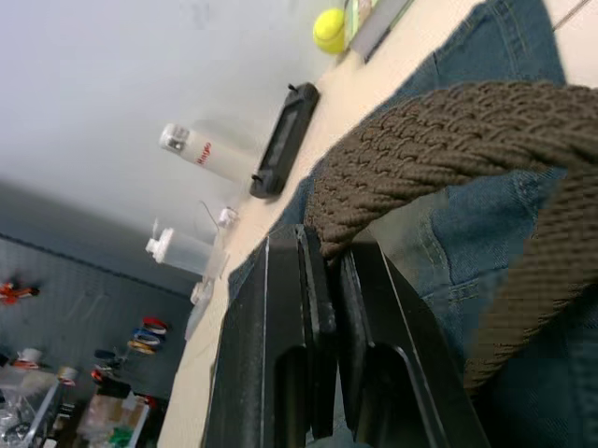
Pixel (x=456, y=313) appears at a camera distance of 0.167m.
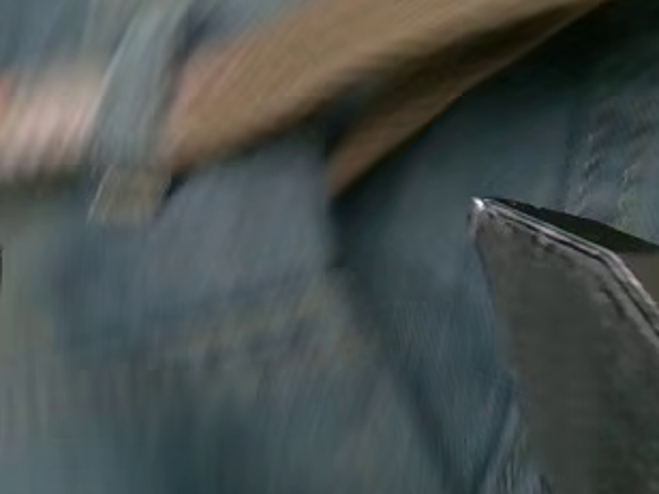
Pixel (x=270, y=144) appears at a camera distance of 0.141m.
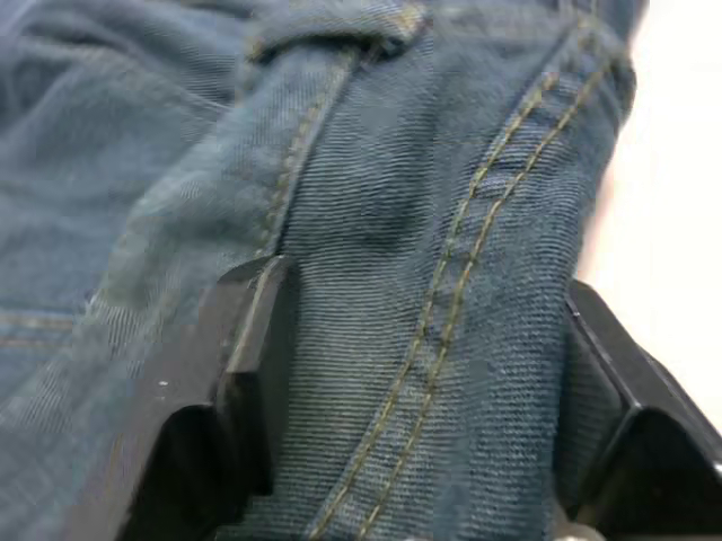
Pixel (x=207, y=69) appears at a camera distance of 0.132m.
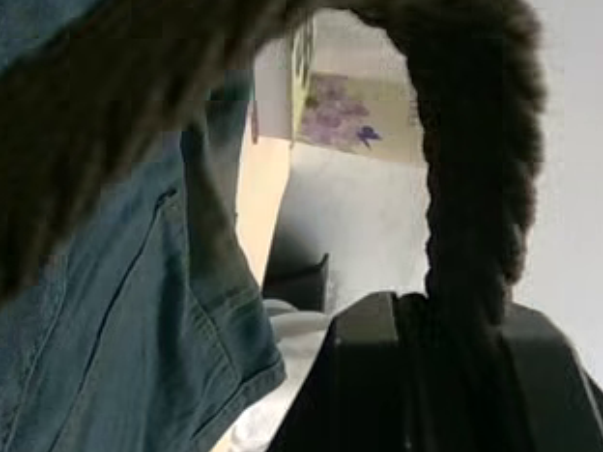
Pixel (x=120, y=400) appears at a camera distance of 0.274m.
